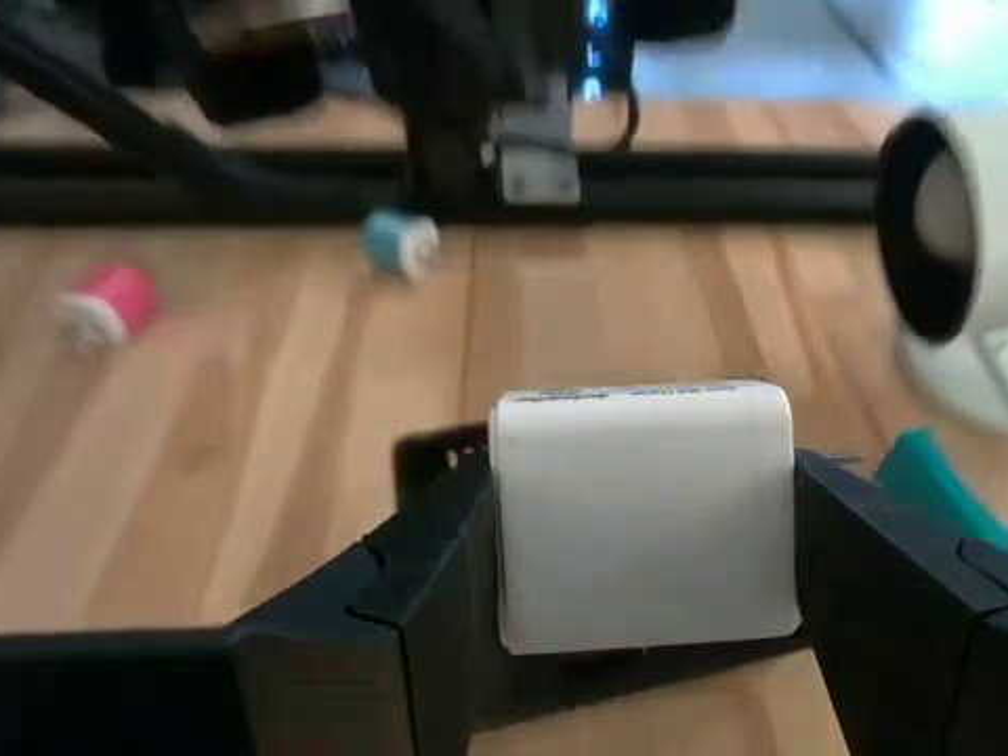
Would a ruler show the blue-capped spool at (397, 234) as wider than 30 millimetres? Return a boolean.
True
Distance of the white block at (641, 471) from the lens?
99 millimetres
